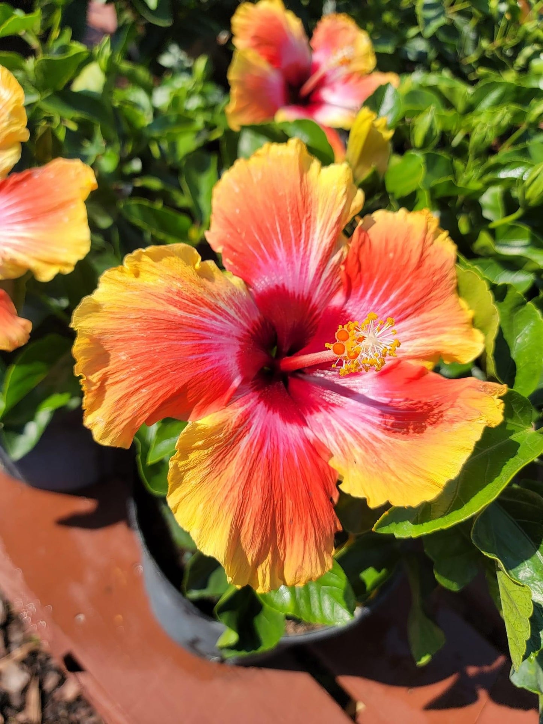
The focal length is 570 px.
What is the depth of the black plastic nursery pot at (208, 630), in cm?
37.5
